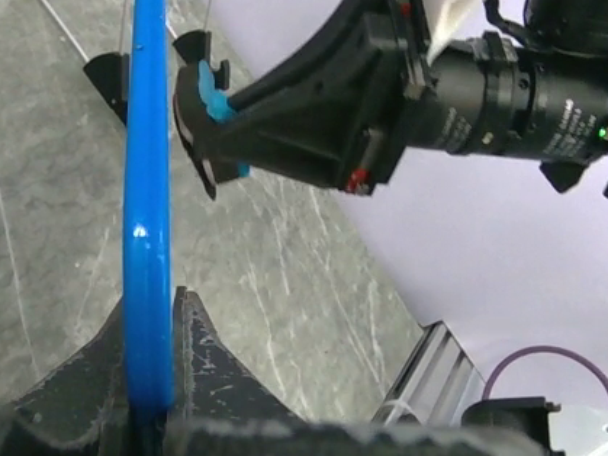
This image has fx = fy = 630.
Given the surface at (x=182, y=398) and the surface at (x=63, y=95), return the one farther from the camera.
surface at (x=63, y=95)

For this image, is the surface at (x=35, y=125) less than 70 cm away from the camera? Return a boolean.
true

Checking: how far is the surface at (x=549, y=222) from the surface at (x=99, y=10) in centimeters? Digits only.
51.1

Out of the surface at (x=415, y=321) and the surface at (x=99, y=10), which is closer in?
surface at (x=99, y=10)

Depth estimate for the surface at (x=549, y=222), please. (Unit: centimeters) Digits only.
71.3

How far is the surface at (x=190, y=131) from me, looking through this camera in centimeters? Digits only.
33.6

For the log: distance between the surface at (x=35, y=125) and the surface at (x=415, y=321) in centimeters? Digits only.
48.7

